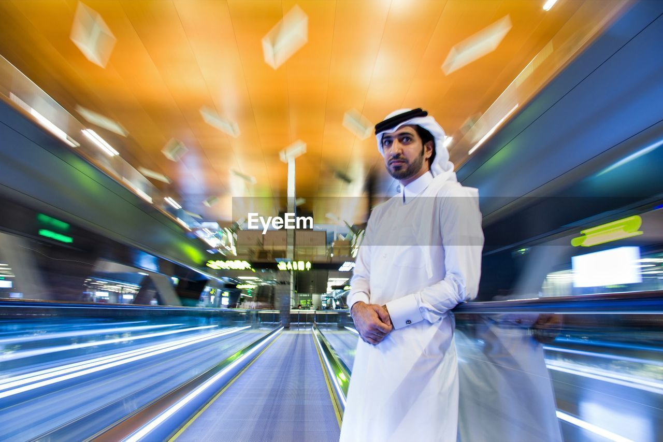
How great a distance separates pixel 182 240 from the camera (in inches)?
693

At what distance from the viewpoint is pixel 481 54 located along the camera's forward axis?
19.5ft

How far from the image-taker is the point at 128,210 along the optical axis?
1113 centimetres

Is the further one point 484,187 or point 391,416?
point 484,187

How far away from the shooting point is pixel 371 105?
7352 mm

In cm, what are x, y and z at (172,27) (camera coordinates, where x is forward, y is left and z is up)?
(545, 233, 283)

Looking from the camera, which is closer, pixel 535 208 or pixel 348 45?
pixel 348 45

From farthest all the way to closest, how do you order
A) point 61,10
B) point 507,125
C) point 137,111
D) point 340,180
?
point 340,180, point 137,111, point 507,125, point 61,10

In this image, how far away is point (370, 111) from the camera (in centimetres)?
753

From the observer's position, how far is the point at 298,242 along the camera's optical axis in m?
19.9

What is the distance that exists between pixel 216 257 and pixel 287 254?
5.37 metres

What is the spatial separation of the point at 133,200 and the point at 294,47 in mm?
8062

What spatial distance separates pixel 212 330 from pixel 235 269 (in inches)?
709

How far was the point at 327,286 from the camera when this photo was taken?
3231 cm

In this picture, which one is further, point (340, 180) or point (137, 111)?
point (340, 180)

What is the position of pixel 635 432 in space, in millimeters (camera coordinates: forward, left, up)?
(932, -763, -531)

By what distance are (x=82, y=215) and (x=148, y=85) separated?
3793 millimetres

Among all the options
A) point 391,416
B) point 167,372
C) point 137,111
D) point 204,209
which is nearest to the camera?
point 391,416

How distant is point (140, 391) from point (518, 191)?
22.4 feet

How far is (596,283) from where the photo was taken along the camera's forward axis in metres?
6.00

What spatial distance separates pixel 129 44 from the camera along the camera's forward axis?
5.82m

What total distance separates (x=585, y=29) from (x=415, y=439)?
610cm

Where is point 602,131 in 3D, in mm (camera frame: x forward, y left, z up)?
(4562, -3325, 1094)
